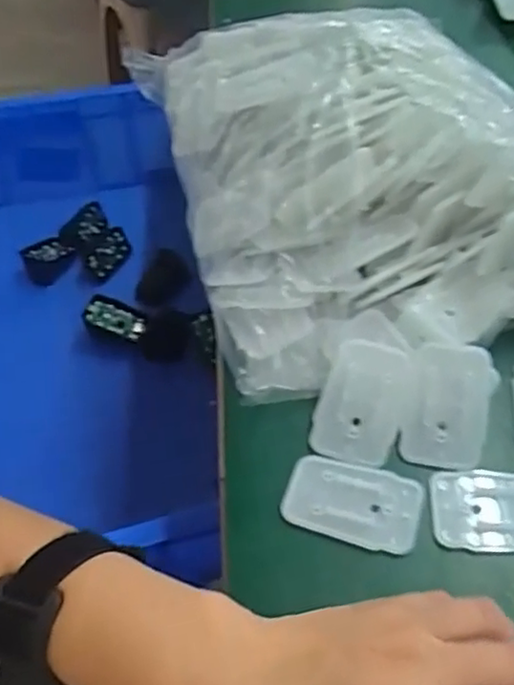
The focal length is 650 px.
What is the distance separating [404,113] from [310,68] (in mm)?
76

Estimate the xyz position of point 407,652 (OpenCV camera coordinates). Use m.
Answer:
(0.056, 0.116, 0.234)

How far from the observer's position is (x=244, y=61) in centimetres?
46.7

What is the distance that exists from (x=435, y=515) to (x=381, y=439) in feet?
0.162

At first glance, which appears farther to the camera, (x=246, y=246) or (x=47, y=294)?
(x=47, y=294)

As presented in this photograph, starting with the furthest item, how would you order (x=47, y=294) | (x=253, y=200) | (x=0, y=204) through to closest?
(x=0, y=204) > (x=47, y=294) > (x=253, y=200)

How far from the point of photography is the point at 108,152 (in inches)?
34.93

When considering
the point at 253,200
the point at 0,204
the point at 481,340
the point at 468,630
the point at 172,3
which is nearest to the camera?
the point at 468,630

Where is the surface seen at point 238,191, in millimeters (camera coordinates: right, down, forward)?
(-11, -96, 426)

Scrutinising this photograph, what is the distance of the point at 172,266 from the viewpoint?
2.614 ft

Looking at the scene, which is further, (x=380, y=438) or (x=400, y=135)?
(x=400, y=135)

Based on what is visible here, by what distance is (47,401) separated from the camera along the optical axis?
86.8cm

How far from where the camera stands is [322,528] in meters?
0.330

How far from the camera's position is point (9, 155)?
84.6cm

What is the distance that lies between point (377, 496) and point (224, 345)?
5.10 inches

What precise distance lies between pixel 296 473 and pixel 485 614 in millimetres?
130

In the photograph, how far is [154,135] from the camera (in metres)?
0.871

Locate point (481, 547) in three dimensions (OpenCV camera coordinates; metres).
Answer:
(0.113, 0.103, 0.316)

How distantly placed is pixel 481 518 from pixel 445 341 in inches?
3.89

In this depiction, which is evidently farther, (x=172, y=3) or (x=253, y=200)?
(x=172, y=3)

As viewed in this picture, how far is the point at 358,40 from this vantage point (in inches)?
17.81

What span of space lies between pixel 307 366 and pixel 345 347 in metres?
0.025

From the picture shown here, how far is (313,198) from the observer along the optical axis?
1.291 ft
